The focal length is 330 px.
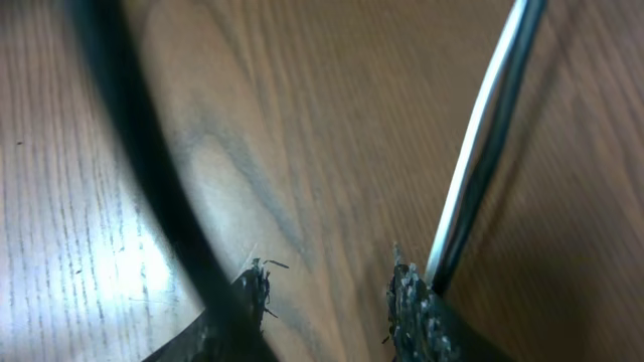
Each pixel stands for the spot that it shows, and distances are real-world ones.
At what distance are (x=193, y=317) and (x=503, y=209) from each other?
0.182 metres

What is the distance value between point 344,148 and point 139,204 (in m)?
0.122

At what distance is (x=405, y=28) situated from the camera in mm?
213

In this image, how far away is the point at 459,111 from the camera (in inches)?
7.89

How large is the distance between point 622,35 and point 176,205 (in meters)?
0.304

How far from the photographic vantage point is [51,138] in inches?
7.61

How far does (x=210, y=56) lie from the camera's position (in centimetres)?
20.7

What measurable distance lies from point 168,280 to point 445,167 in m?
0.169

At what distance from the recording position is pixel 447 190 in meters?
0.189

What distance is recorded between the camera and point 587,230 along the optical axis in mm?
185

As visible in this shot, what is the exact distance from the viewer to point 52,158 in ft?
0.625

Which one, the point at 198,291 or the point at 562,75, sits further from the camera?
the point at 562,75

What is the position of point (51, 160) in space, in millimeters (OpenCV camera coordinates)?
(-157, -11, 190)

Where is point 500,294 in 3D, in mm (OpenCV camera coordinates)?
(99, 63, 176)

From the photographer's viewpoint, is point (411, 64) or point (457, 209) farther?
point (411, 64)

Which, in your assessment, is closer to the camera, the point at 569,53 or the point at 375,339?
the point at 375,339

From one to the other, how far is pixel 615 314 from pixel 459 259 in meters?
0.087

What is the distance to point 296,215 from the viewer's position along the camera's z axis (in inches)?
7.27

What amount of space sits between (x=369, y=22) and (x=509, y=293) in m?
0.184

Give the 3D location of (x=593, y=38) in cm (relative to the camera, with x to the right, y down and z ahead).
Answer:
(18.1, -9.3, 21.4)

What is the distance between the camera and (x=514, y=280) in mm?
178
